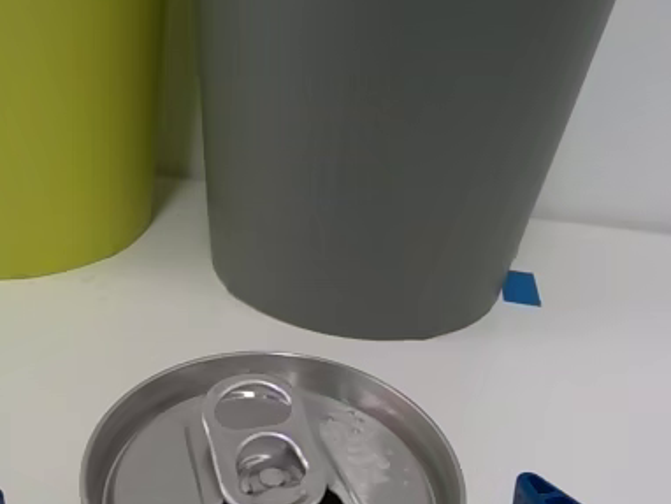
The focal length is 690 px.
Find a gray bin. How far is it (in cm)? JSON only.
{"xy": [396, 6], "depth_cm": 23.5}
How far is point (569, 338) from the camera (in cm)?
32.7
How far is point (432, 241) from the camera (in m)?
0.290
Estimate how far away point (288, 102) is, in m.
0.267
